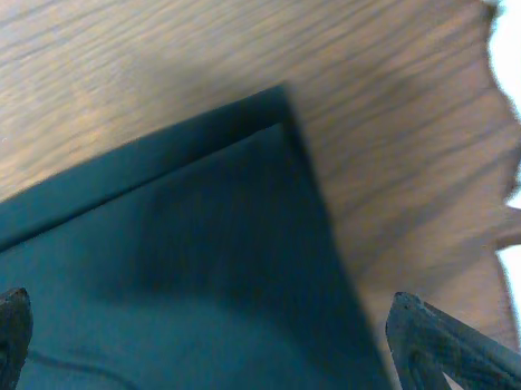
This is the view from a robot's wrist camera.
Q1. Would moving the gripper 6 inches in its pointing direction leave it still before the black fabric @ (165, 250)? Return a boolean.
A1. False

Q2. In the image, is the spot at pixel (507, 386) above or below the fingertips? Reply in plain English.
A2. The spot at pixel (507, 386) appears below the fingertips in the image.

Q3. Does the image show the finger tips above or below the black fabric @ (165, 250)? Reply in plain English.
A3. The finger tips appear below the black fabric @ (165, 250) in the image.

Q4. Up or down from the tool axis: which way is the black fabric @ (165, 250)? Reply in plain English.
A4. It's down.

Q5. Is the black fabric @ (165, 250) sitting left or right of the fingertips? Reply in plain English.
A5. Left, that's it.

